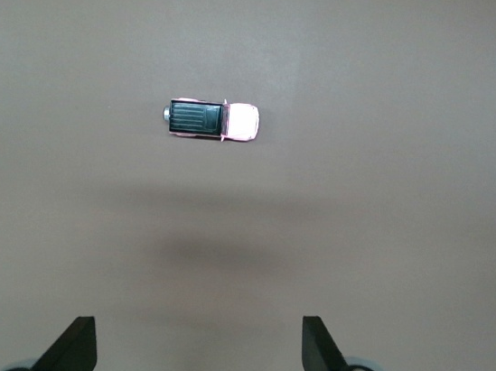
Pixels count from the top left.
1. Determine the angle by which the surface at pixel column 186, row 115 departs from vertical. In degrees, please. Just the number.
89
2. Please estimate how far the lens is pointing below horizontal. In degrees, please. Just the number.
80
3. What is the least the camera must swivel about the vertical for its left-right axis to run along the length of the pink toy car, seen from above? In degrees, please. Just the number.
5
